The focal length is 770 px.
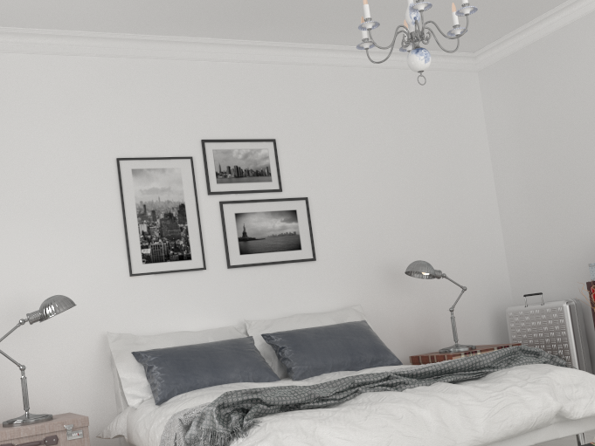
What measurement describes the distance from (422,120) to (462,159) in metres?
0.50

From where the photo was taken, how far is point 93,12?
4.96 metres

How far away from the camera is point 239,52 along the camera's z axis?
582 cm

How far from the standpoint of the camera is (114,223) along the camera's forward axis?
5.18m

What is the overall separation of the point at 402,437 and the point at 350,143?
336cm

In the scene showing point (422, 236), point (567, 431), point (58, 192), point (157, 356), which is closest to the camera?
point (567, 431)

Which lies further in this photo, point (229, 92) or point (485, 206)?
point (485, 206)

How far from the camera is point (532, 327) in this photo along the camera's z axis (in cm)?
606

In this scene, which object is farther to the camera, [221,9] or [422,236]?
[422,236]

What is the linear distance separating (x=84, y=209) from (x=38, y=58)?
3.43ft

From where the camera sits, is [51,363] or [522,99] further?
[522,99]

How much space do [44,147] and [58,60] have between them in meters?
0.61

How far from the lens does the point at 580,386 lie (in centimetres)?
373

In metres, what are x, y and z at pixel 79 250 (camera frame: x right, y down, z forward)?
(-1.43, 0.18, 5.04)

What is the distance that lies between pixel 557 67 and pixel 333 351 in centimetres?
293

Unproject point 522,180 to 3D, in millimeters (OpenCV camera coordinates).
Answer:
(1865, -353, 6506)

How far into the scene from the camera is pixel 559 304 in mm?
5874

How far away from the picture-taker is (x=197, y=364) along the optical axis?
462 centimetres

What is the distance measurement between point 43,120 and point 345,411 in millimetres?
2984

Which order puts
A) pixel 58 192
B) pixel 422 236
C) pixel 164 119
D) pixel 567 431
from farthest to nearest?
pixel 422 236
pixel 164 119
pixel 58 192
pixel 567 431

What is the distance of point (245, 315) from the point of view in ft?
18.0

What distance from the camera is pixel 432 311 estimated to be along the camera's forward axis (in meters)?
6.25

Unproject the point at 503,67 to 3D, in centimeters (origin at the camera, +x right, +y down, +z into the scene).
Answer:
(173, -131, 664)
